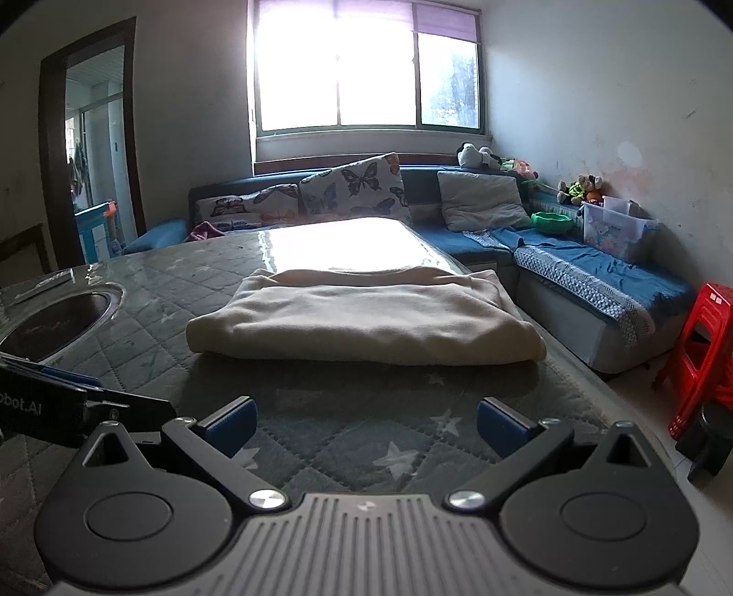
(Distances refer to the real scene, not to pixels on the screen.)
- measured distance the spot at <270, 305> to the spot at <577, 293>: 4.5 ft
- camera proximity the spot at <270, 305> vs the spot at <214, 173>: the spot at <270, 305>
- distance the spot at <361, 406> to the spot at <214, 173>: 7.0 ft
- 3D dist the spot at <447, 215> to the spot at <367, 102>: 4.6 ft
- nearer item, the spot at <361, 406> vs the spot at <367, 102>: the spot at <361, 406>
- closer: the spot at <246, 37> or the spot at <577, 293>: the spot at <577, 293>
